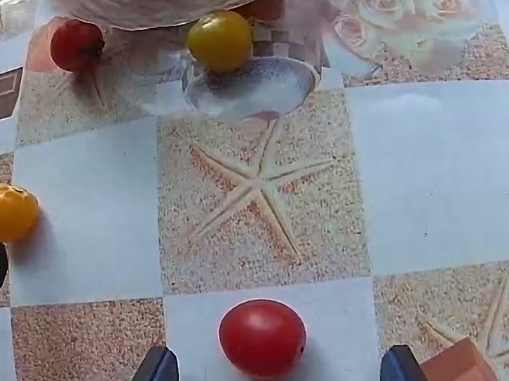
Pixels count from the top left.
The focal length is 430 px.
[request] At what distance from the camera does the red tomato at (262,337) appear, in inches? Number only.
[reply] 4.4
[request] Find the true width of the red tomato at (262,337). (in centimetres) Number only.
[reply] 2.4
